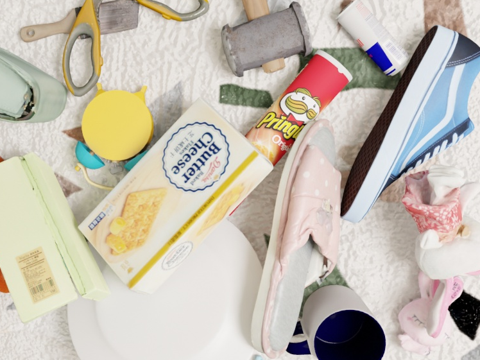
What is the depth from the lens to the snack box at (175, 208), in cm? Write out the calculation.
Edge pixels: (240, 132), (112, 269)
True size across the view ≈ 21.2 cm
Size in the image = sqrt((240 - 112)^2 + (269 - 132)^2) = 187 px
Focal length ≈ 590 px
Distance = focal length * true size / size in the image = 590 * 21.2 / 187 = 66.9 cm
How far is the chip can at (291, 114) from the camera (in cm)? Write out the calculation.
Edge pixels: (338, 60), (257, 150)
True size across the view ≈ 14.2 cm
Size in the image = sqrt((338 - 257)^2 + (150 - 60)^2) = 121 px
Distance = focal length * true size / size in the image = 590 * 14.2 / 121 = 69.2 cm
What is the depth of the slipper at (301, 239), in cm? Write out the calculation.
Edge pixels: (322, 118), (274, 358)
True size across the view ≈ 27.2 cm
Size in the image = sqrt((322 - 274)^2 + (358 - 118)^2) = 245 px
Distance = focal length * true size / size in the image = 590 * 27.2 / 245 = 65.5 cm
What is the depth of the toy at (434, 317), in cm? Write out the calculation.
Edge pixels: (437, 279), (416, 353)
True size across the view ≈ 9.2 cm
Size in the image = sqrt((437 - 416)^2 + (353 - 279)^2) = 77 px
Distance = focal length * true size / size in the image = 590 * 9.2 / 77 = 70.5 cm
